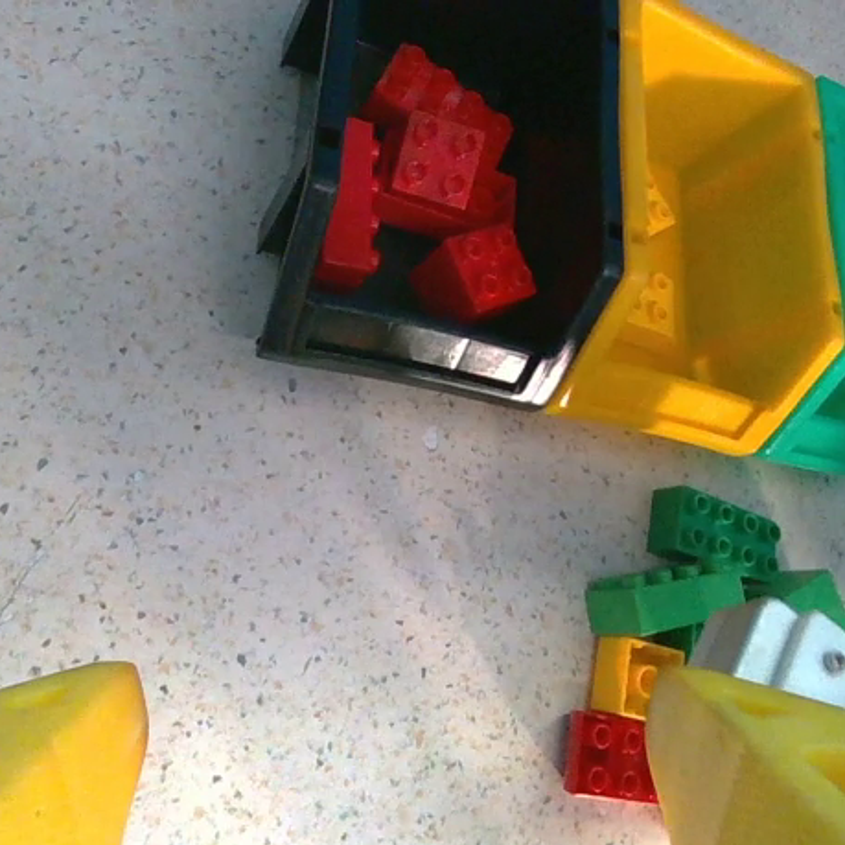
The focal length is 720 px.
Prompt: how much to move the arm left or right and up or down so it lines up with the red lego at x=608, y=764
a: left by 86 mm, down by 173 mm
b: right by 86 mm, down by 173 mm
c: right by 86 mm, up by 173 mm
d: left by 86 mm, up by 173 mm
Response: b

Prompt: What left-right and up-down translation of the end effector aligns it with the small black open-top plastic bin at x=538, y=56, leaving depth alone?
a: left by 64 mm, down by 82 mm
b: right by 64 mm, up by 82 mm
c: left by 64 mm, up by 82 mm
d: right by 64 mm, down by 82 mm
Response: b

Prompt: Is the yellow container at x=718, y=330 at a distance of less than 230 mm from the tips of the gripper fingers?
a: Yes
b: No
Response: b

Prompt: Please estimate how far the red lego at x=608, y=764 lies ahead of the gripper tips along its pointing axis.
a: 130 mm
b: 262 mm
Response: a

